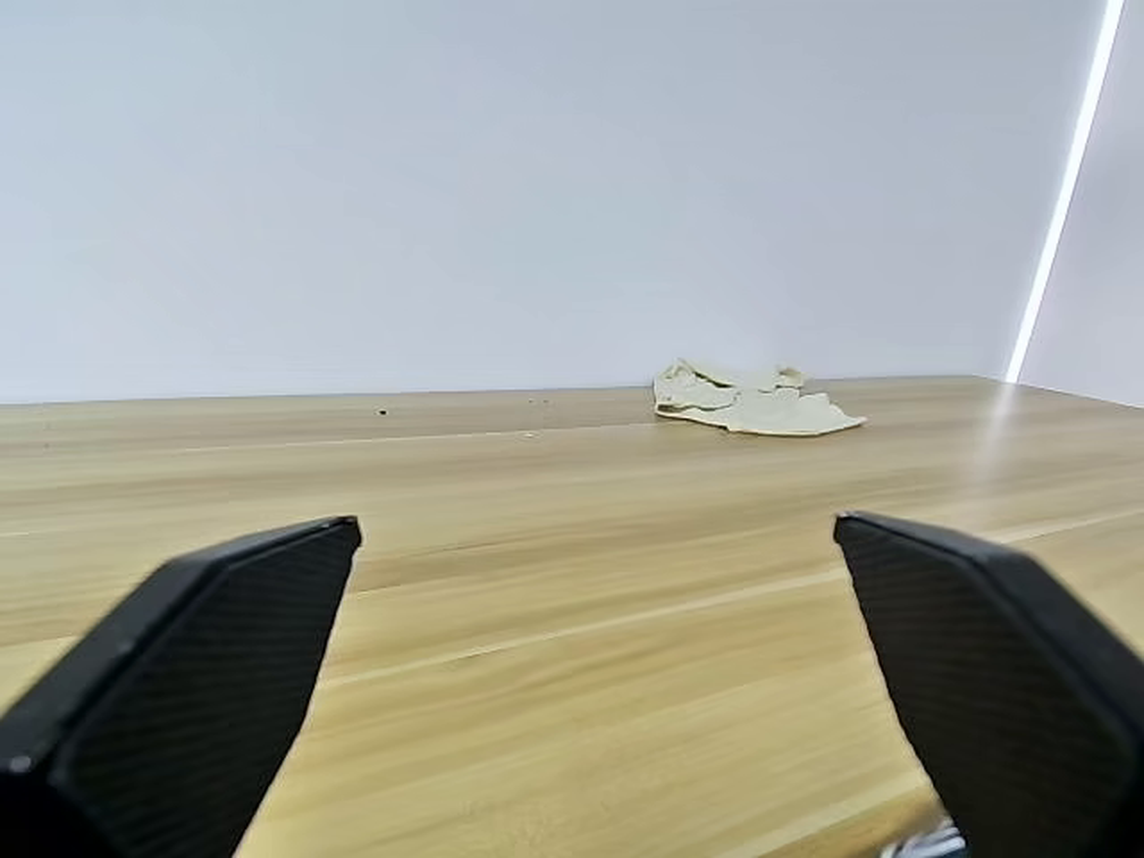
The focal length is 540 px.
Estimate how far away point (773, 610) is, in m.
0.267
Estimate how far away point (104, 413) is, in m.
0.482
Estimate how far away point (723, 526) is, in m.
0.350
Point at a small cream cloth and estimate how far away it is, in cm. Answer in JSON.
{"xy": [764, 403], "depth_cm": 63.3}
